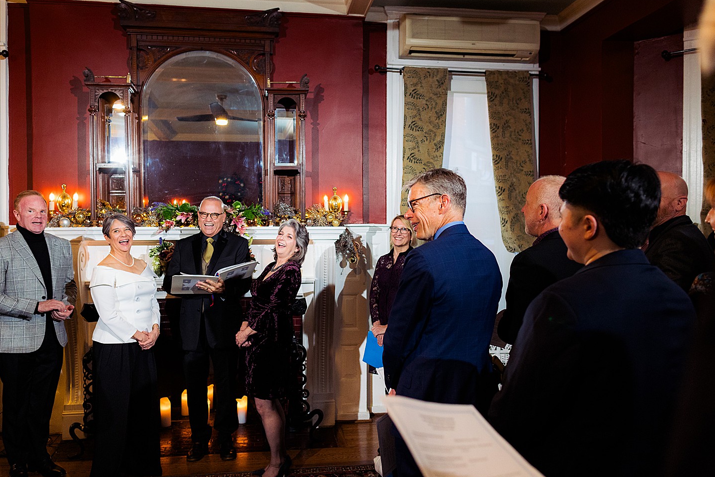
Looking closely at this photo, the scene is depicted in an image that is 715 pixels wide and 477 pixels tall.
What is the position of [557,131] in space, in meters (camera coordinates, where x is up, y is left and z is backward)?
(1.07, -2.00, -5.00)

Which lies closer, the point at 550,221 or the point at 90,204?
the point at 550,221

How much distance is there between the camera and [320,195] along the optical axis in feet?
15.2

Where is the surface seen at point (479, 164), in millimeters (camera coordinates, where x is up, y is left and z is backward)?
(732, -1198, -4899)

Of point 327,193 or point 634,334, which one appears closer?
point 634,334

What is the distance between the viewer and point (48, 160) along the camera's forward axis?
4240 mm

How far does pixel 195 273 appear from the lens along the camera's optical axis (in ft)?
12.0

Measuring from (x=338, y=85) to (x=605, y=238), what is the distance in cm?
391

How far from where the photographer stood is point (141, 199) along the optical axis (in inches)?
171

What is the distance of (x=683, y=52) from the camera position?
4.09 metres

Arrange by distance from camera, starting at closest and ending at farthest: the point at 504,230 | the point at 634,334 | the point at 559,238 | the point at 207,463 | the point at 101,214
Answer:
the point at 634,334
the point at 559,238
the point at 207,463
the point at 101,214
the point at 504,230

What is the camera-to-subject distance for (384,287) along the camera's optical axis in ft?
12.1

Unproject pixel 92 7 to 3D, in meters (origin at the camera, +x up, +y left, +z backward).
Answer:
(2.04, 2.35, -4.30)

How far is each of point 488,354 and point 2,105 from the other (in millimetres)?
4501

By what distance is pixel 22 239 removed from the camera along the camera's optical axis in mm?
3245

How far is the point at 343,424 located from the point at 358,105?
2.91 m

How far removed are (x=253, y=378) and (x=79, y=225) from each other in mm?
2137

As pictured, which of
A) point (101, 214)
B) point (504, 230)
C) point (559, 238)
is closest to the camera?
point (559, 238)

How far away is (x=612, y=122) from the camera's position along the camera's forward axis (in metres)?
4.42

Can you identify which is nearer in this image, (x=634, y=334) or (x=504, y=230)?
(x=634, y=334)

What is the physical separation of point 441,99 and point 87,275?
350cm

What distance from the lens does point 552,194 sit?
2.13 metres

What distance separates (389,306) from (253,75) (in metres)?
2.50
